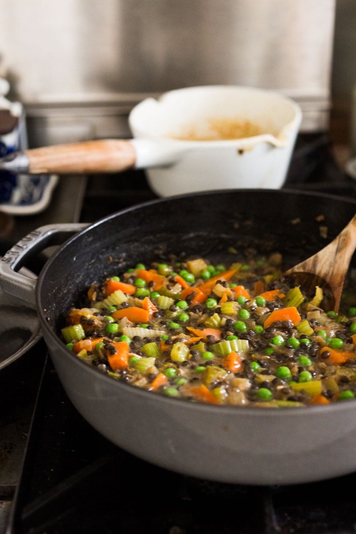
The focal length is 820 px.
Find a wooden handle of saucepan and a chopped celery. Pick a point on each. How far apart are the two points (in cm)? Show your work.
Wooden handle of saucepan: pixel (83, 157), depth ≈ 73.7 cm
Chopped celery: pixel (141, 332), depth ≈ 64.6 cm
Difference in the image plane ≈ 16.0 cm
Depth difference = 73.7 − 64.6 = 9.1 cm
Straight-line distance = √(difference in the image plane² + depth difference²) = √(16.0² + 9.1²) = 18.4 cm
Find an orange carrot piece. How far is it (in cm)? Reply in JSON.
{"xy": [215, 280], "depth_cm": 71.8}
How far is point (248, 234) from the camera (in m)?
0.752
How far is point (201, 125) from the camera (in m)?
0.887
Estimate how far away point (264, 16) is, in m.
0.951
